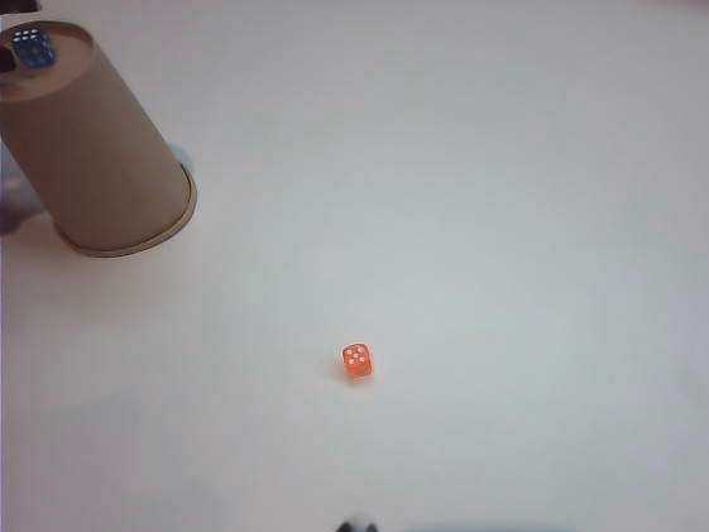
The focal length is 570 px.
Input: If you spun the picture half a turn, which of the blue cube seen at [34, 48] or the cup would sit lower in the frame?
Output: The blue cube.
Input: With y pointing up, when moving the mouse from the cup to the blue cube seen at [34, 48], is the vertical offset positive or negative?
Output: Positive.
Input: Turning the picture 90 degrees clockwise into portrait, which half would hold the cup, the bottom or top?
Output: Top.
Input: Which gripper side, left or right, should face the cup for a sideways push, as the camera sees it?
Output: Left.
